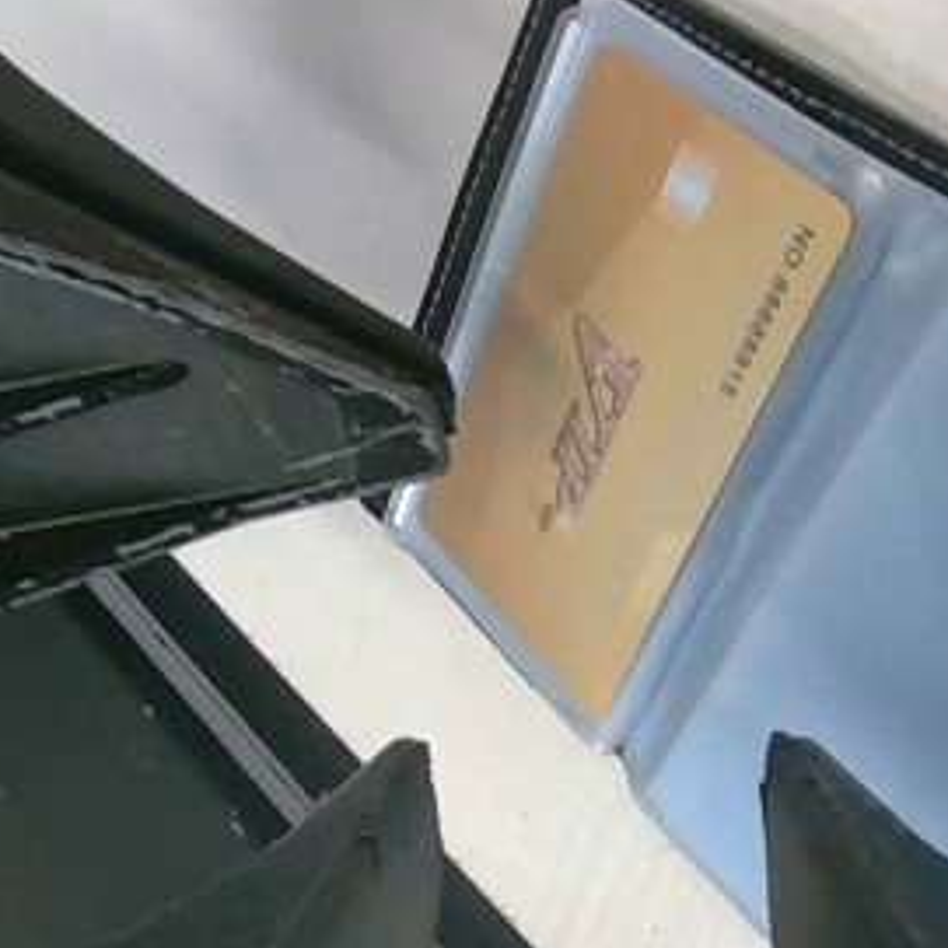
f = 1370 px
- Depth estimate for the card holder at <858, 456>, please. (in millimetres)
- Maybe 174mm.
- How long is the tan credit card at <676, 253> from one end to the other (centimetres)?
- close to 8.2cm
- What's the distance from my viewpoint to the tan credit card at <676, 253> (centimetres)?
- The tan credit card at <676, 253> sits about 18.8cm away.
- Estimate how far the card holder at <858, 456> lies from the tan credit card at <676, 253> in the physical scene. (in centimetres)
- About 4.0cm, straight-line.
